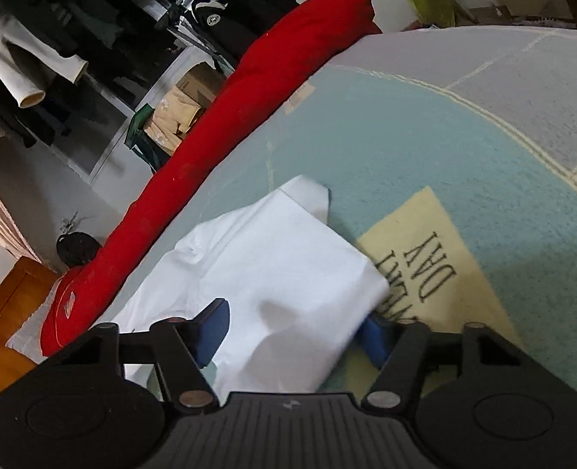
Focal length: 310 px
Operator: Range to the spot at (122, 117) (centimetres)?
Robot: 222.4 cm
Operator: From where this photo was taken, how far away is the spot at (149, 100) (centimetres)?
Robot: 217.7 cm
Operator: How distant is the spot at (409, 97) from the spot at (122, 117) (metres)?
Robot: 2.593 m
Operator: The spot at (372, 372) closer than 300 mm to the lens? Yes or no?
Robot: yes
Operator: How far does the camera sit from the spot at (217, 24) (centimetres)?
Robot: 120.0 cm
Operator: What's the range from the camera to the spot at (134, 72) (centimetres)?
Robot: 207.4 cm
